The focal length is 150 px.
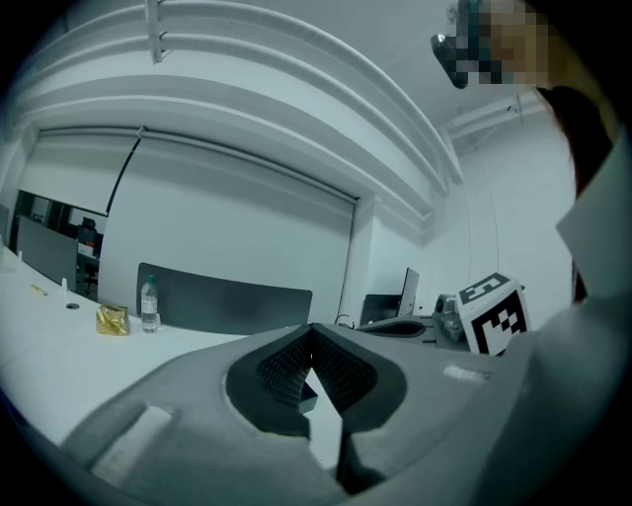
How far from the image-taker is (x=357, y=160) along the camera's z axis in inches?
42.88

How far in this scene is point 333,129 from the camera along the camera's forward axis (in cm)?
84.4

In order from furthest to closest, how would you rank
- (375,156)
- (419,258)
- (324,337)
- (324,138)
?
1. (419,258)
2. (375,156)
3. (324,138)
4. (324,337)

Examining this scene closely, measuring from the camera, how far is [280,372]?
70 mm

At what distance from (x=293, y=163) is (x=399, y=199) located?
109.5 centimetres

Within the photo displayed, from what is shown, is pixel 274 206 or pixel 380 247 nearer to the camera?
pixel 274 206

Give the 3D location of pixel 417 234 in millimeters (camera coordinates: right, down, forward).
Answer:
(1229, -202, 1570)

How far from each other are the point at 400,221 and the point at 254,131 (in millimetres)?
1461

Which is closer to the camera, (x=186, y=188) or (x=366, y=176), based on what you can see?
(x=186, y=188)

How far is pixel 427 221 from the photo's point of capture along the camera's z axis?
5.405 feet

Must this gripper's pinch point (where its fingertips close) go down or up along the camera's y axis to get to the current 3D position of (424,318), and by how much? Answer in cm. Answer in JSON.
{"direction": "down", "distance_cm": 3.7}

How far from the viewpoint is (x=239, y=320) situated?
0.60m

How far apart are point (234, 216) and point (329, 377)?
3.134 ft

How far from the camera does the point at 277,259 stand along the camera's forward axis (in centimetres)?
96.5

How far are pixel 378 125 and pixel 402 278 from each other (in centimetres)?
134.6

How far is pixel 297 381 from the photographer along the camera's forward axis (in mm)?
83

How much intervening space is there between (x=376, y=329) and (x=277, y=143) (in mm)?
1020

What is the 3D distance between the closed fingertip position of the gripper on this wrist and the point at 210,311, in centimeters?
65.6

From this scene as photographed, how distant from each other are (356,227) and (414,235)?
0.84m

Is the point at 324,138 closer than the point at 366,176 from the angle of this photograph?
Yes

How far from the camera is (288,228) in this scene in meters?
1.01

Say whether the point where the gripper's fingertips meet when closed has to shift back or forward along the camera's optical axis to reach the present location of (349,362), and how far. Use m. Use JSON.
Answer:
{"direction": "back", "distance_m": 0.042}

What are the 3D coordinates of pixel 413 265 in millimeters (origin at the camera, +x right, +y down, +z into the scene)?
(1117, 156, 1499)

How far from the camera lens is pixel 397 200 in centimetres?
132.9

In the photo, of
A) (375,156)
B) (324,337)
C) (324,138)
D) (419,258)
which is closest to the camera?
(324,337)

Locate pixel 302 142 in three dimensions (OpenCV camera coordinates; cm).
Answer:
(-7.5, -70.3, 83.5)

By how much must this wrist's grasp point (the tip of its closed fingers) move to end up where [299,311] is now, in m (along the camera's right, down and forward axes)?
(-0.083, 0.257, 0.623)
